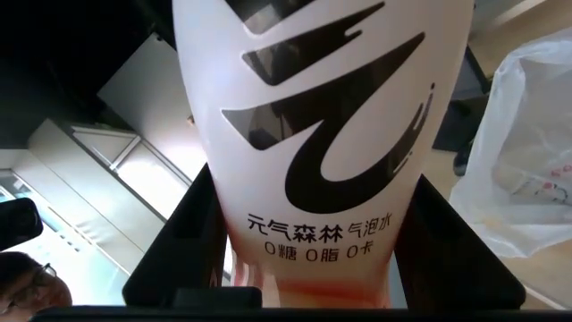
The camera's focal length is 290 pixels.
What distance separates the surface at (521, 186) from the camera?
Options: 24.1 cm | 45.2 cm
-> 45.2 cm
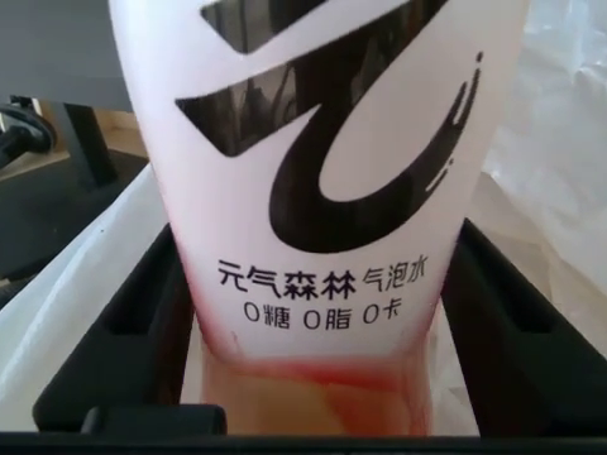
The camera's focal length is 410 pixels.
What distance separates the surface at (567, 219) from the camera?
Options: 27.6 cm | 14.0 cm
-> 14.0 cm
